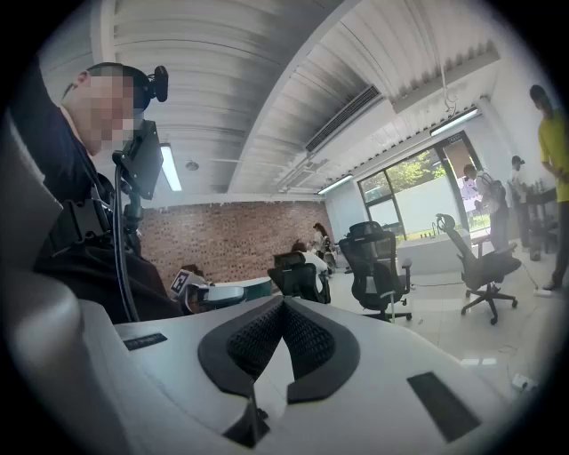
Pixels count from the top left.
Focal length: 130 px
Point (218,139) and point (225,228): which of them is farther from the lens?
Point (225,228).
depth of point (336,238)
5.92 meters.
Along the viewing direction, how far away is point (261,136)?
2.40 meters.
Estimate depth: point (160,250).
2.74 meters.
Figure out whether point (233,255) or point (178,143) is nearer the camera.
Point (178,143).
